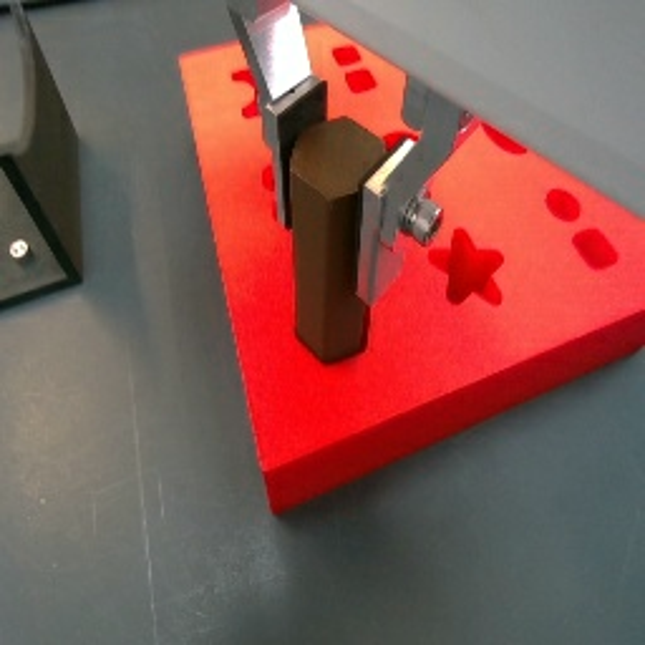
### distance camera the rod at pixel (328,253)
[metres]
0.13

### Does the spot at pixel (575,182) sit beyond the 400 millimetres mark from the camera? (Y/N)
N

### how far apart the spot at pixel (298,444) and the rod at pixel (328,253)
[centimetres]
6

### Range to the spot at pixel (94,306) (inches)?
10

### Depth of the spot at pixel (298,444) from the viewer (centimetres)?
15

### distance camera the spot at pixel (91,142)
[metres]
0.31

